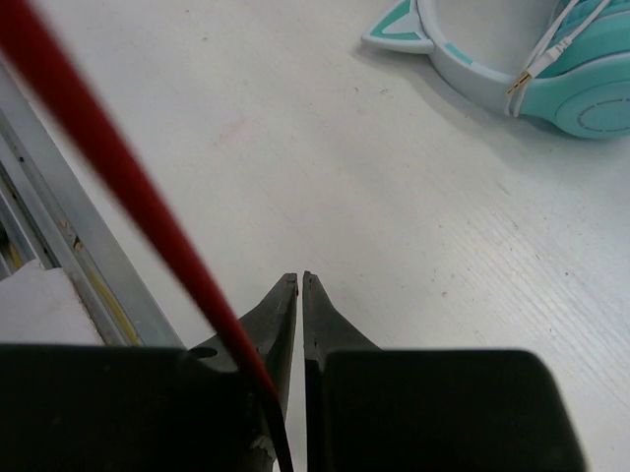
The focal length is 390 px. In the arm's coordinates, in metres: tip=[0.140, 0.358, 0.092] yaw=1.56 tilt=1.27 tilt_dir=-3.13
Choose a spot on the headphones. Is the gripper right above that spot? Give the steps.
Headphones: at (572, 84)
Going straight down, the gripper lands at: (312, 320)
Error right in the picture ≈ 0.142 m
Error up in the picture ≈ 0.116 m
Picture right, in the arm's axes = (cos(yaw), sin(yaw)) = (cos(1.56), sin(1.56)) = (0.011, 1.000)
Picture up, in the arm's axes = (-sin(yaw), cos(yaw)) = (-1.000, 0.011)
Move = error right × picture right + error up × picture up = 0.142 × (0.011, 1.000) + 0.116 × (-1.000, 0.011) = (-0.114, 0.143) m
New position = tip + move = (0.140, 0.358) + (-0.114, 0.143) = (0.026, 0.501) m
Length of the move = √((-0.114)² + 0.143²) = 0.183 m
Lined up (within 0.02 m)? 0.183 ≥ 0.02, so no
